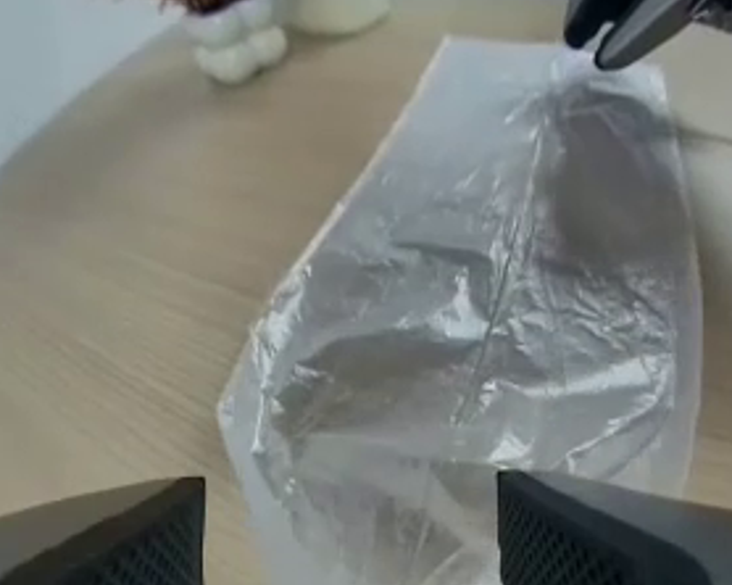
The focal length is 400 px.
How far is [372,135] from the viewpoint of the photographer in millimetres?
304

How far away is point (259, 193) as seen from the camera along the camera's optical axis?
0.932 ft

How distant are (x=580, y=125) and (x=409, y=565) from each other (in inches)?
12.49

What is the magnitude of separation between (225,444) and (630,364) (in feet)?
0.67

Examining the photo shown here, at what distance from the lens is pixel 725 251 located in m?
0.20

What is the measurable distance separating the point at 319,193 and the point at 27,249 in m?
0.28

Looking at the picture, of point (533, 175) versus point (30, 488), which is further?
point (533, 175)

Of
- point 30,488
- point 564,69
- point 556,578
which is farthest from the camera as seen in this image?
point 564,69

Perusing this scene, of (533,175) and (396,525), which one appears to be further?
(533,175)

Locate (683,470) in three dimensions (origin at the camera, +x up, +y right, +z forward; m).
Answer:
(-0.080, 0.143, 0.144)

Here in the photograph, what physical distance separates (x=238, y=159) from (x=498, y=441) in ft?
0.93

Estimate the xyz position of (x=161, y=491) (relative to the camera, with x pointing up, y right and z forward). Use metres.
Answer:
(-0.044, -0.044, 0.076)

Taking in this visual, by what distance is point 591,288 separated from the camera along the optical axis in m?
0.20

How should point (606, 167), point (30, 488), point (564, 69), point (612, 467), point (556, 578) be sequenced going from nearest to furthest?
1. point (556, 578)
2. point (612, 467)
3. point (30, 488)
4. point (606, 167)
5. point (564, 69)

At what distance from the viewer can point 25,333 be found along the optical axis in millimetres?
244

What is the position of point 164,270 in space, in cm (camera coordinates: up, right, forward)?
(1.5, -13.9, 25.6)

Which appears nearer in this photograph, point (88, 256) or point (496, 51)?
point (88, 256)

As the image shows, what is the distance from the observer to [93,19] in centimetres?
47.1

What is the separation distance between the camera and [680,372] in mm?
168

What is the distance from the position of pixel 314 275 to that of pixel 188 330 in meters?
0.08

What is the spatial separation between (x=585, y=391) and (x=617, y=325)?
0.140ft

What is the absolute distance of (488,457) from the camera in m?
0.17

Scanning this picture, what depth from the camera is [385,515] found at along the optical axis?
157 mm
